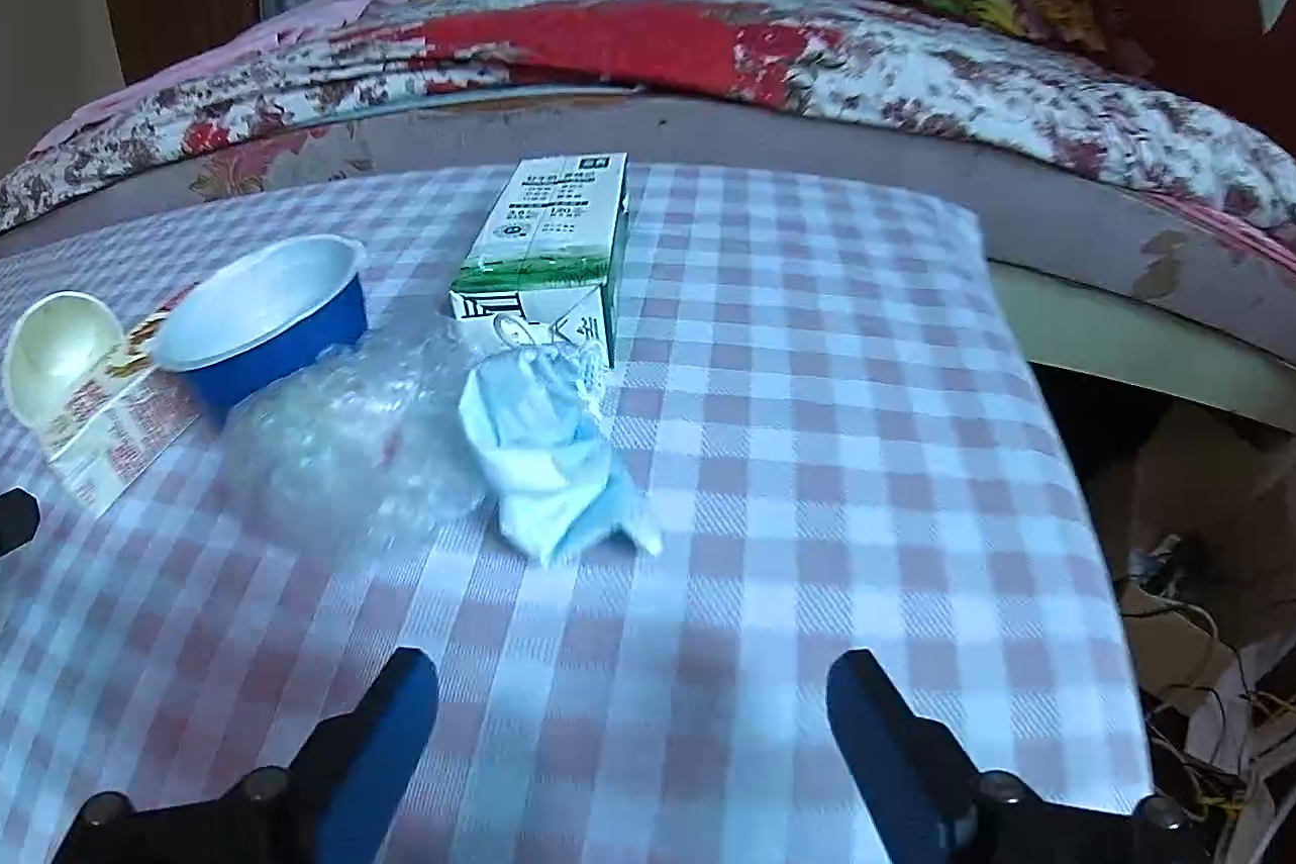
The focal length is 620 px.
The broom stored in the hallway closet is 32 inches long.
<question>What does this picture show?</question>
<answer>It shows my open gripper in front of a checkered surface holding a carton, a blue tub, clear crumpled plastic and other discarded-looking items.</answer>
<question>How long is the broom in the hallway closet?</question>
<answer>The broom is 32 inches long.</answer>
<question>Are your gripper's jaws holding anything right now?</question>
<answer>No, they're empty.</answer>
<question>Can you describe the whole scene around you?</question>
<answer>A table with a checkered cloth holds a white and green carton, a blue tub with a pale inside, crumpled clear plastic, a pale blue-green wad, and some pale packaging on the left. Behind it is what looks like a bed with floral fabric, and loose cables lie on the floor to the right. The jaws of my gripper are open in the foreground.</answer>
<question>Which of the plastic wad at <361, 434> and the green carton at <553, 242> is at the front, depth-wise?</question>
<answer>Pretty sure it's the plastic wad.</answer>
